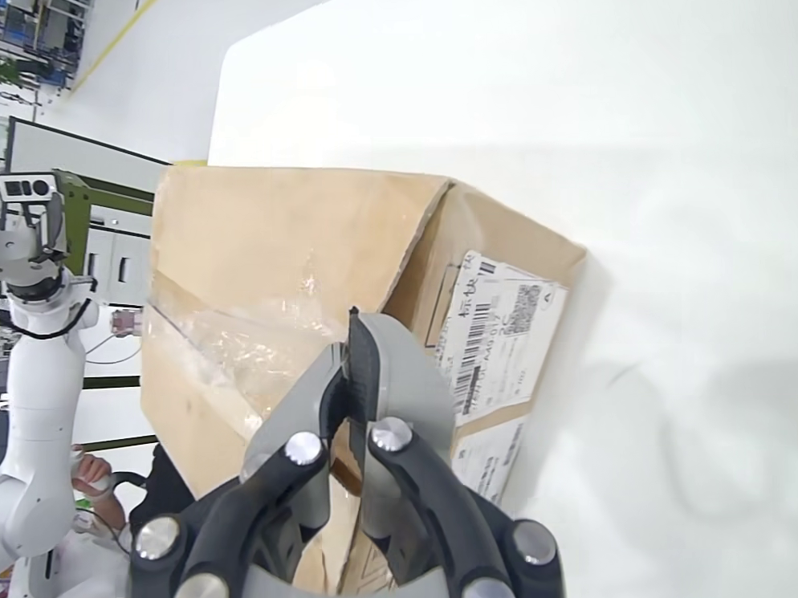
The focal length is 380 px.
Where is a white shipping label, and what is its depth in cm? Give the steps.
Position in the image: (503, 313)
Endpoints: (465, 422), (518, 269)
Size in pixels = √((518 - 465)² + (422 - 269)²) = 162 px
Actual size ≈ 8.2 cm
Distance from the camera = focal length × actual size / size in pixels = 380 × 8.2 / 162 = 19.2 cm
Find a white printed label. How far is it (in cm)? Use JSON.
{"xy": [482, 461], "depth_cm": 23.2}
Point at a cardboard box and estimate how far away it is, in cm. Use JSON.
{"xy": [264, 260], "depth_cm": 18.8}
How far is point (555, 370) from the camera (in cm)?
25.2
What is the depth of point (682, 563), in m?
0.200
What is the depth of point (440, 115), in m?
0.314
